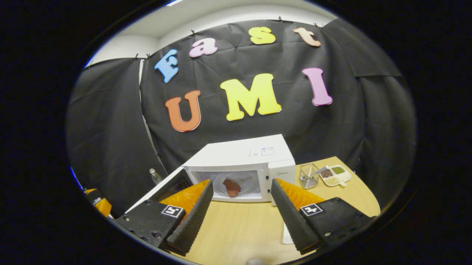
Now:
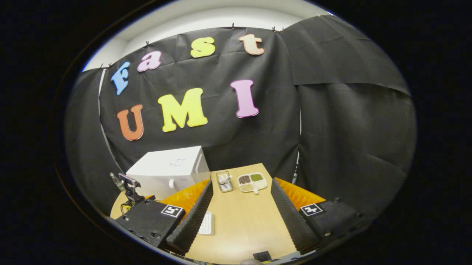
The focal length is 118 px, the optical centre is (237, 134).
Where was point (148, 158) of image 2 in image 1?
[213, 149]
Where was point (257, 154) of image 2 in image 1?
[330, 146]
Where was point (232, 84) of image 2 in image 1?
[304, 71]
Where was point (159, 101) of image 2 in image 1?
[222, 86]
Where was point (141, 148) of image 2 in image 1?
[195, 141]
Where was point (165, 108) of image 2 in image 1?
[230, 94]
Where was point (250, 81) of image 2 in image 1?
[320, 70]
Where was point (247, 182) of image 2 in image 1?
[330, 175]
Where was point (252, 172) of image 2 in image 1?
[332, 165]
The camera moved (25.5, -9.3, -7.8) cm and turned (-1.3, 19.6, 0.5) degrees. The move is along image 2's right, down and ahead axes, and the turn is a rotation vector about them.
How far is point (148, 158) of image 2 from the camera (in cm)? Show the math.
In image 1: (213, 149)
Lens distortion: too large to triangulate
Depth by eye: about 59.8 cm
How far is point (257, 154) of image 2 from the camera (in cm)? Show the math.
In image 1: (330, 146)
Lens distortion: too large to triangulate
Depth by eye: about 94.9 cm
